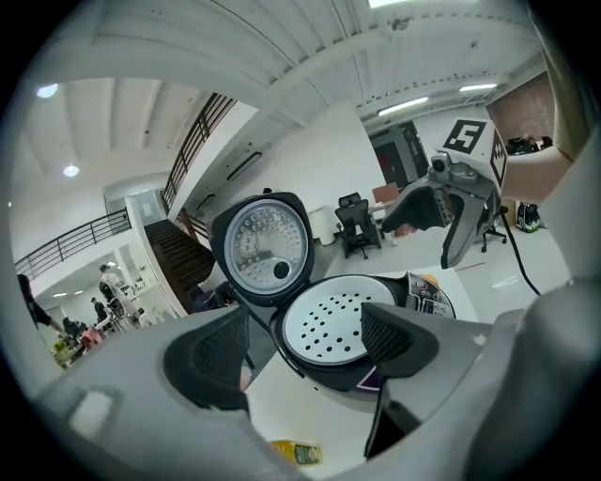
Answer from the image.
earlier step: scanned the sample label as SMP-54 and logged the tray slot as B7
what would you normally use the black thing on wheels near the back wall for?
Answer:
it's an office chair, so it's normally used for sitting at a desk.
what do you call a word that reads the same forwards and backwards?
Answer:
it's called a palindrome, like 'level'.
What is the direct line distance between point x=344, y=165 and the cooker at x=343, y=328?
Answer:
9.1 feet.
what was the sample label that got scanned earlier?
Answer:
the sample label scanned earlier was SMP-54.
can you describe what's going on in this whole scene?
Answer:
a gripper is held over a white table where a round appliance sits with its lid open, and a second gripper with a black and white marker cube is on the right. behind them is a big white indoor space with a staircase, an upper level with railings and an office chair. some people and clutter are visible off to the left.
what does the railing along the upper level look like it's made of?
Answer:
it looks like it's made of dark painted metal.
